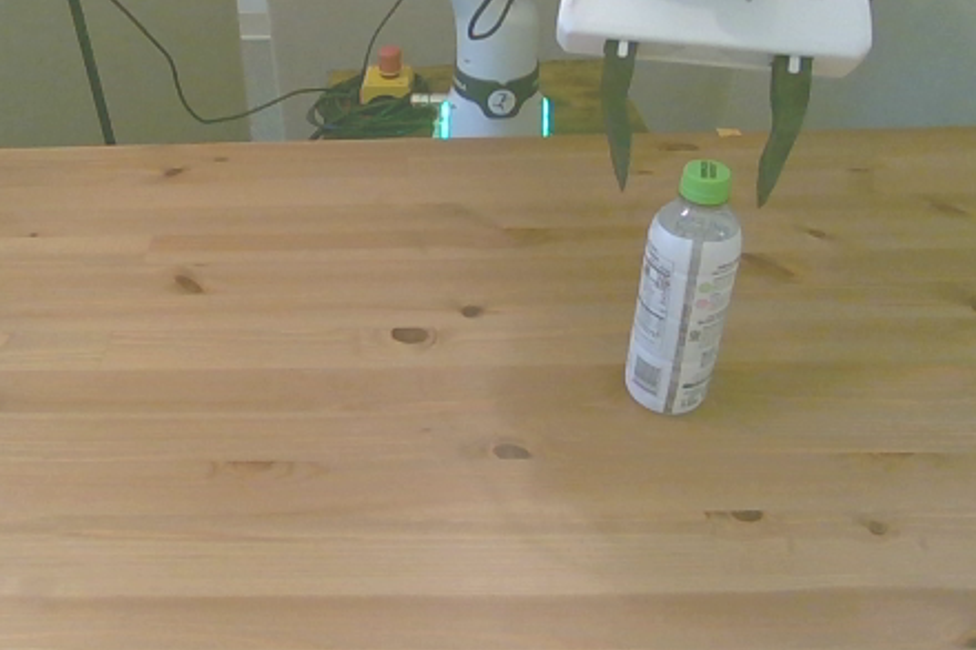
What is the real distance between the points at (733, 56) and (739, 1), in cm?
3.9
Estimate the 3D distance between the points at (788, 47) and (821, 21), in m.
0.027
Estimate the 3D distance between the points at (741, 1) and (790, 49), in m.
0.045
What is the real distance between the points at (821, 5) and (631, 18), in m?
0.119
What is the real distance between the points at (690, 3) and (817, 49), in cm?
8.3
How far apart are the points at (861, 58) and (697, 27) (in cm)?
10.2
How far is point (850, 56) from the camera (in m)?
0.549
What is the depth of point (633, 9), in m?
0.578
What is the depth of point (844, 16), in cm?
55.1
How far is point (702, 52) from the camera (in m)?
0.592
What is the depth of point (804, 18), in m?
0.556
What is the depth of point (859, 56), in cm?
54.7
